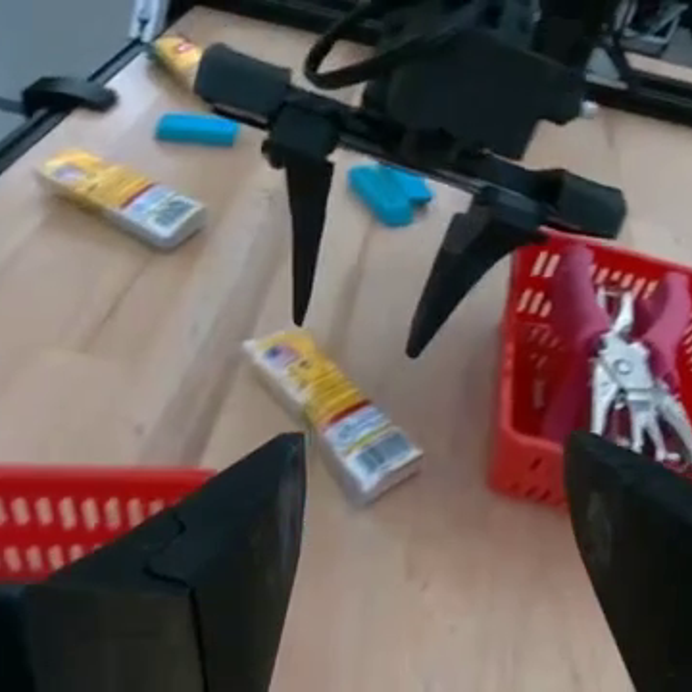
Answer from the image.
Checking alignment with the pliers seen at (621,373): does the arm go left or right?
right

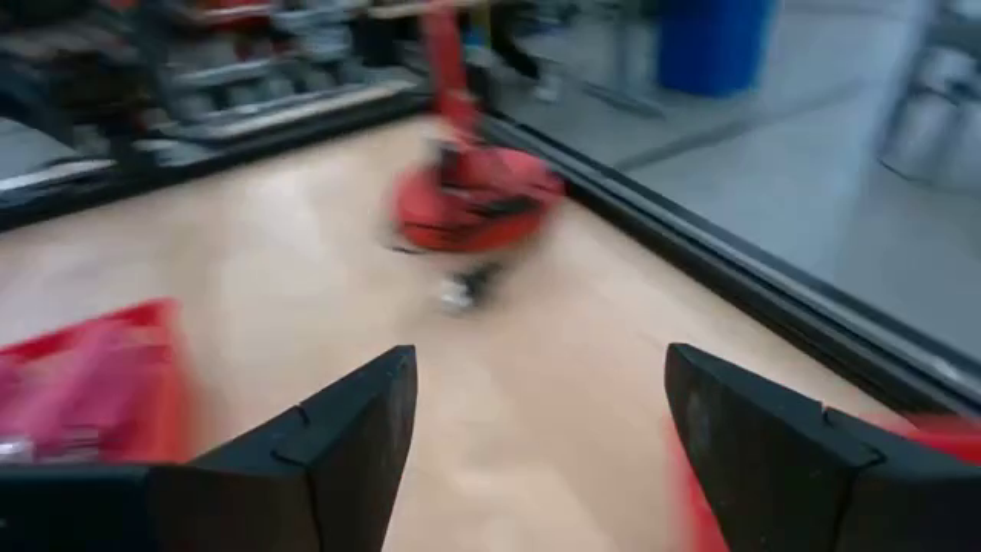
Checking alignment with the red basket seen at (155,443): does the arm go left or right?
left

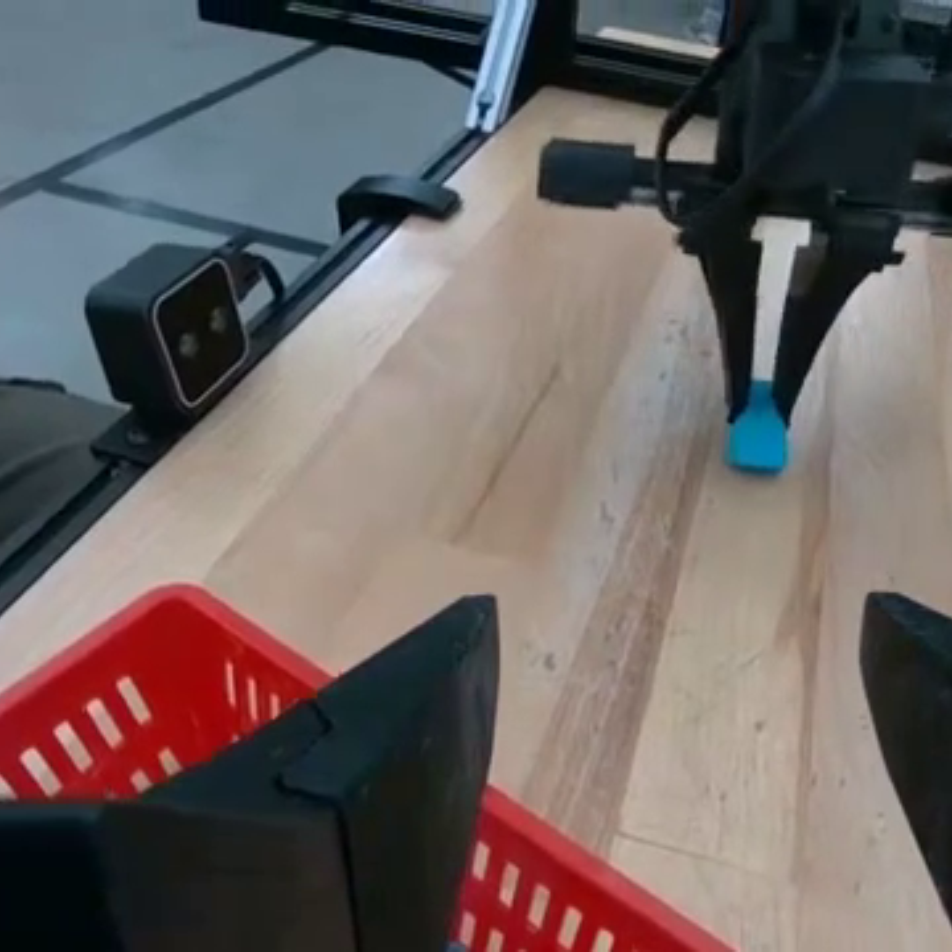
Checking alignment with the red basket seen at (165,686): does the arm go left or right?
left

